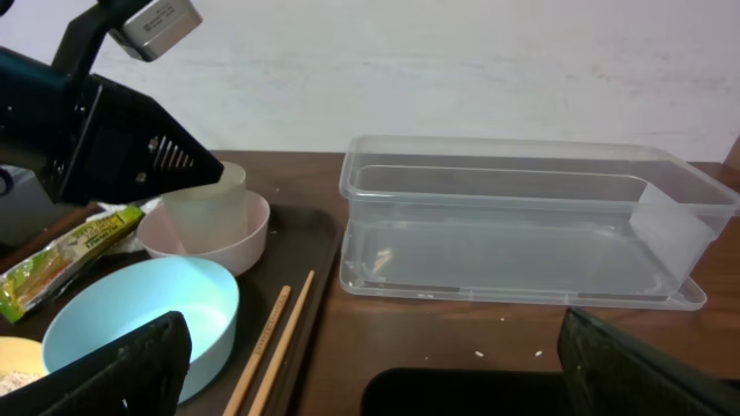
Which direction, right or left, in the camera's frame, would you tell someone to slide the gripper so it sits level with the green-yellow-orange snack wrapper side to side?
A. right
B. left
B.
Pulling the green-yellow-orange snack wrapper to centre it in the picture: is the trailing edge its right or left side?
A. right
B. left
B.
